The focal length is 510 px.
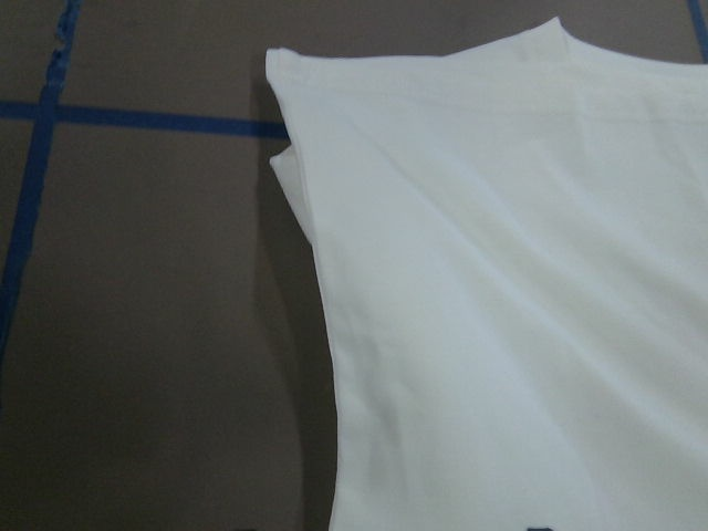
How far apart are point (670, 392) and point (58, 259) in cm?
30.3

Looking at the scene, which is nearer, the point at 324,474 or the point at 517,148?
the point at 324,474

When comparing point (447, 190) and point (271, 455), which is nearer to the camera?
point (271, 455)

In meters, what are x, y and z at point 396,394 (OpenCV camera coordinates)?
(0.018, 0.055, 0.226)

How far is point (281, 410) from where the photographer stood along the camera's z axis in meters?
0.23

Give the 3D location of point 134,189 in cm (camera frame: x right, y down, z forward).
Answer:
(-10.7, -3.8, 25.0)

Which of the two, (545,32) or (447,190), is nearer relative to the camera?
(447,190)

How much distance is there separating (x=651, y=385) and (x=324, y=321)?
167 millimetres

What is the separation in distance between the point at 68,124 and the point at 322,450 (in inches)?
7.88

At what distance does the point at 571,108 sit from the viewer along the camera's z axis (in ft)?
0.99

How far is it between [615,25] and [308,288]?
269 mm

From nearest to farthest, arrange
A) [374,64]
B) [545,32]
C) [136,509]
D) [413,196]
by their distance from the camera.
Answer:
[136,509], [413,196], [374,64], [545,32]

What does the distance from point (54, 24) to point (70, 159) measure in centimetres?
8.0

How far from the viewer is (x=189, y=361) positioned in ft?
0.76

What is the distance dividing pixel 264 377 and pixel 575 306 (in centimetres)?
15.9

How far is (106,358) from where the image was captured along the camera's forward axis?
22.6 cm

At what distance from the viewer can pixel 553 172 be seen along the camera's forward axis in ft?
0.93

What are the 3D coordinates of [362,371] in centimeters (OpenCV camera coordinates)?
(0.3, 4.6, 22.9)

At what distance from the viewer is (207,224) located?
251mm

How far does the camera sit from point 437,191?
0.27 meters

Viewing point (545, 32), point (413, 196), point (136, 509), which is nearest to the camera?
point (136, 509)

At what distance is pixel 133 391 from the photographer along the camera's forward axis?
0.734 ft

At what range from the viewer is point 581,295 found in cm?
26.5
